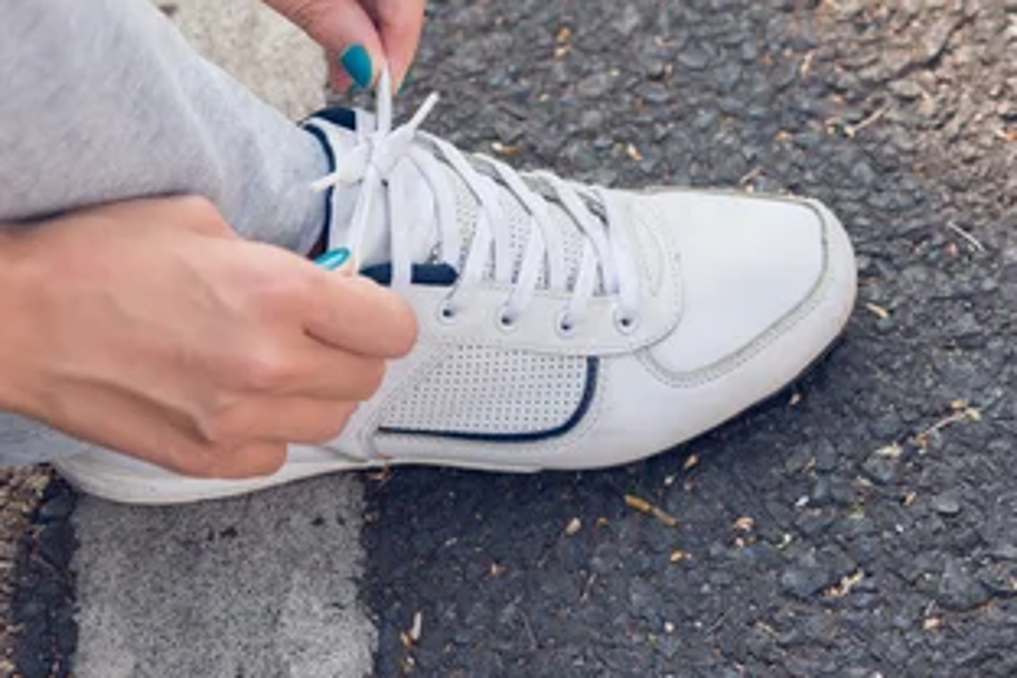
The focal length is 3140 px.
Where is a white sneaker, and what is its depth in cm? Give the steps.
Location: (545, 314)
Edges: (57, 464), (852, 275)
Size in pixels = sqrt((852 - 57)^2 + (464 - 275)^2) = 817 px
True size ≈ 26.3 cm
Depth = focal length * true size / size in pixels = 3140 * 26.3 / 817 = 101.1 cm
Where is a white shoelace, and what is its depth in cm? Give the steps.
Location: (497, 203)
Edges: (343, 158), (637, 285)
Size in pixels = sqrt((637 - 343)^2 + (285 - 158)^2) = 320 px
True size ≈ 10.2 cm
Depth = focal length * true size / size in pixels = 3140 * 10.2 / 320 = 100.1 cm
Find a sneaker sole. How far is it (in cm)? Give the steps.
Location: (334, 467)
Edges: (73, 487), (842, 343)
Size in pixels = sqrt((842 - 73)^2 + (487 - 343)^2) = 782 px
True size ≈ 25.2 cm
Depth = focal length * true size / size in pixels = 3140 * 25.2 / 782 = 101.2 cm
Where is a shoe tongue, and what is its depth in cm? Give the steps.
Location: (428, 210)
Edges: (311, 128), (578, 265)
Size in pixels = sqrt((578 - 311)^2 + (265 - 128)^2) = 300 px
True size ≈ 9.4 cm
Depth = focal length * true size / size in pixels = 3140 * 9.4 / 300 = 98.4 cm
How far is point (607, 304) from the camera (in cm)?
101.0
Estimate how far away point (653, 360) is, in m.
1.01
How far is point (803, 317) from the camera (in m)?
1.01
